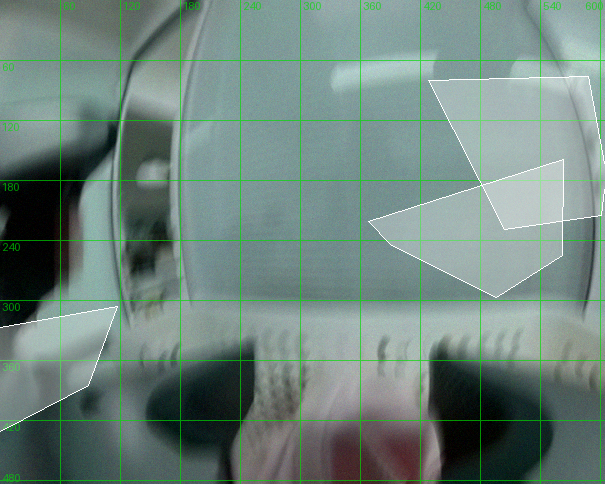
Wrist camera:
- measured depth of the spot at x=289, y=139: 437 mm
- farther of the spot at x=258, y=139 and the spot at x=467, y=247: the spot at x=258, y=139
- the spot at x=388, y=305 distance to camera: 374 mm
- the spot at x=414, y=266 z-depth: 344 mm
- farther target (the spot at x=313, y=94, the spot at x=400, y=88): the spot at x=313, y=94
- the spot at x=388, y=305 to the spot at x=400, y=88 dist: 449 mm
